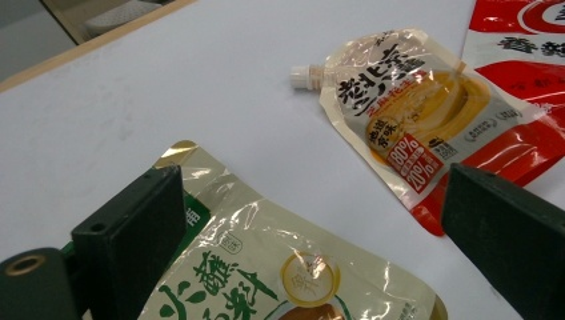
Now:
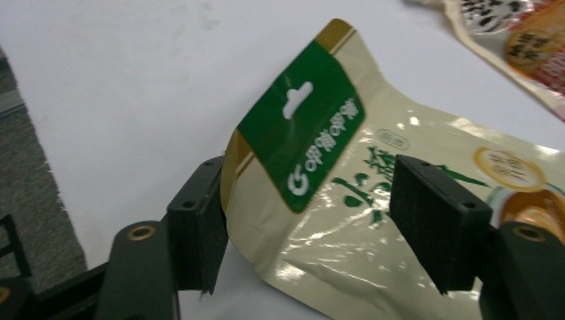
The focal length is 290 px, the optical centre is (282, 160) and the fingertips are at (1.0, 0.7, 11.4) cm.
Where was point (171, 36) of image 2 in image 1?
[93, 150]
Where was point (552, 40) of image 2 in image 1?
[397, 128]
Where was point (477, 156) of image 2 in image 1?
[287, 264]
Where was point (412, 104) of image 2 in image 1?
[260, 203]
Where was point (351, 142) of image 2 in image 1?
[189, 247]
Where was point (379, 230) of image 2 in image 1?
out of view
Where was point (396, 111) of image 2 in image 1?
[243, 210]
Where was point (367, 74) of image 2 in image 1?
[217, 178]
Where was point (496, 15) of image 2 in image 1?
[368, 97]
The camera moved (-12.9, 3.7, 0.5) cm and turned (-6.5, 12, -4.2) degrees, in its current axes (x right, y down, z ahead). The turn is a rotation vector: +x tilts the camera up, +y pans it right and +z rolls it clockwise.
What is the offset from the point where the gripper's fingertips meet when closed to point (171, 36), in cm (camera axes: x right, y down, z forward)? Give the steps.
Same point in image 1: (93, 150)
Lens distortion: small
Without the rotation = (93, 150) rotated by (6.5, -12, 4.2) degrees = (-10, 92)
Shift in x = -10 − 171 = -181 px
Pixels from centre = -10 − 282 = -292 px
Depth = (focal length × move right − pixels from centre × move ahead) ÷ shift = (290 × (-12.9) − (-292) × 0.5) ÷ (-181) = (-3741 − (-146)) ÷ (-181) = -3595 ÷ (-181) = 19.9 cm
Right of the camera = (x − centre x) × depth ÷ focal length = (171 − 282) × 19.9 ÷ 290 = -7.6 cm
Down from the camera = (y − centre y) × depth ÷ focal length = (36 − 160) × 19.9 ÷ 290 = -8.5 cm
Offset = (right, down, depth) − fingertips = (-7.6, -8.5, 19.9) − (1.0, 0.7, 11.4) = (-8.6, -9.2, 8.5) cm
Between the fingers? no
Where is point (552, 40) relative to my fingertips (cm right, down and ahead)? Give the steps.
Same point in image 1: (397, 128)
Lens distortion: small
Without the rotation = (397, 128) rotated by (6.5, -12, 4.2) degrees = (336, 103)
Shift in x = 336 − 552 = -216 px
Pixels from centre = 336 − 282 = 54 px
Depth = (focal length × move right − pixels from centre × move ahead) ÷ shift = (290 × (-12.9) − 54 × 0.5) ÷ (-216) = (-3741 − 27) ÷ (-216) = -3768 ÷ (-216) = 17.4 cm
Right of the camera = (x − centre x) × depth ÷ focal length = (552 − 282) × 17.4 ÷ 290 = 16.2 cm
Down from the camera = (y − centre y) × depth ÷ focal length = (40 − 160) × 17.4 ÷ 290 = -7.2 cm
Offset = (right, down, depth) − fingertips = (16.2, -7.2, 17.4) − (1.0, 0.7, 11.4) = (15.2, -7.9, 6.0) cm
Between the fingers? no
